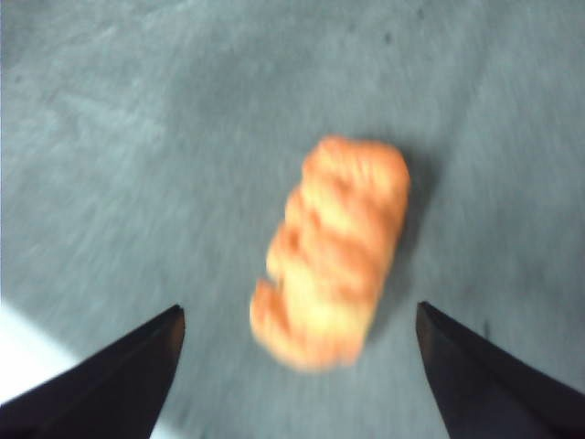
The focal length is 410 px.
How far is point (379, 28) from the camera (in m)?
0.245
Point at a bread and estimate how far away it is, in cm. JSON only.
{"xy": [334, 248], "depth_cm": 18.1}
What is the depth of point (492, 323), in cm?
19.4
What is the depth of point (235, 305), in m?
0.239
